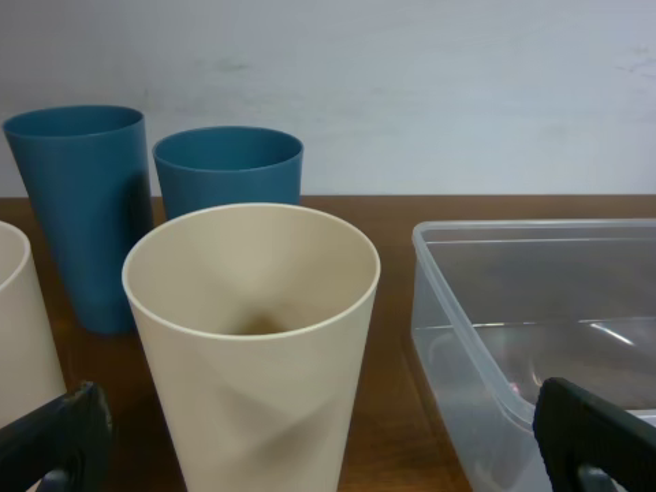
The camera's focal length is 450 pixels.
**Would a person facing the camera need to reach to their left to get the container at (589, 301)?**
yes

**Which vertical line of a 3x3 composition grid lies farther from the blue cup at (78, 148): right or left?**
right

**If the left and right halves of the photo were swapped, would the blue cup end up in the left half?**
no

